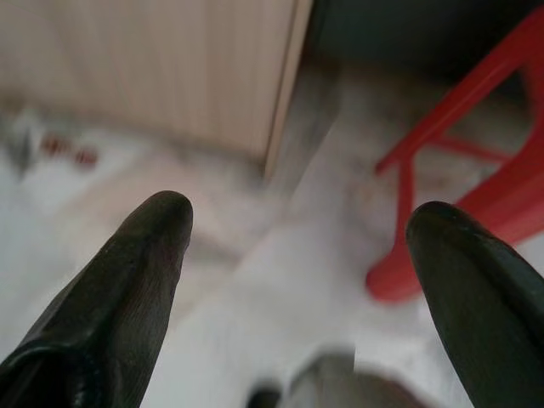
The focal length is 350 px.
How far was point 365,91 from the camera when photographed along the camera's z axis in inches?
36.14

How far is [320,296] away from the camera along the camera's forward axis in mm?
636

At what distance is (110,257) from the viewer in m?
0.07

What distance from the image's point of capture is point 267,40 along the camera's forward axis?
434 millimetres

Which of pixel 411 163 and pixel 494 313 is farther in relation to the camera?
pixel 411 163

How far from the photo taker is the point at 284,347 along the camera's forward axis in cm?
58.3

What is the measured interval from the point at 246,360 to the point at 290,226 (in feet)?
0.86

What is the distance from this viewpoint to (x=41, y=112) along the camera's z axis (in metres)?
0.76

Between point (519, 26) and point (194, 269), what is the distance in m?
0.61

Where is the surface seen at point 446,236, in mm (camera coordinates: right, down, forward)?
(41, 8, 82)

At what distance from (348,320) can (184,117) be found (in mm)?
460

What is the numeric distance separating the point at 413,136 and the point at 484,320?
0.70m

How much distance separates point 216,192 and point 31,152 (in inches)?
15.15

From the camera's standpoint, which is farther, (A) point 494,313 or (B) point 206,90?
(B) point 206,90

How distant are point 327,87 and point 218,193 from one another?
16.72 inches

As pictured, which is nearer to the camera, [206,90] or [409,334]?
[206,90]

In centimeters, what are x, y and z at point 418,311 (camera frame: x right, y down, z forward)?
(26.9, 20.4, 64.8)

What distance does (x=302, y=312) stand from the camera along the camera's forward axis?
0.61 metres

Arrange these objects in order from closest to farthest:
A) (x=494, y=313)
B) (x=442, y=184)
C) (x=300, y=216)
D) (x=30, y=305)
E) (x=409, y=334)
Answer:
(x=494, y=313) < (x=30, y=305) < (x=409, y=334) < (x=300, y=216) < (x=442, y=184)

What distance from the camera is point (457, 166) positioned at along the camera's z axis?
2.746 ft

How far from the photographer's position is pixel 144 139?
30.33 inches

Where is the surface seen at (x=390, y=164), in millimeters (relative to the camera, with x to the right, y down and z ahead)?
(258, -86, 777)

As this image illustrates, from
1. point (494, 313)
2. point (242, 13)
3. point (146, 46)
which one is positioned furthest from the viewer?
point (146, 46)
